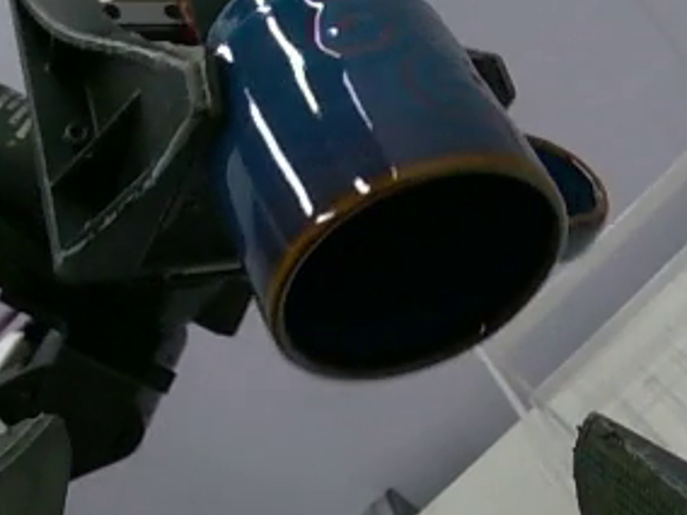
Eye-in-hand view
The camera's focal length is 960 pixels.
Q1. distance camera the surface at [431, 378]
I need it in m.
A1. Close to 0.805 m.

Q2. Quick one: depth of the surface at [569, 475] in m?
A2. The depth is 0.670 m.

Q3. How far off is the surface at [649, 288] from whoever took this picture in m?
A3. Maybe 0.749 m.

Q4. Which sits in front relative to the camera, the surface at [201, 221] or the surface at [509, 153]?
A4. That would be the surface at [509, 153].

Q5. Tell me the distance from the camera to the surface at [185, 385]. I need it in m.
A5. Roughly 0.775 m from the viewpoint.

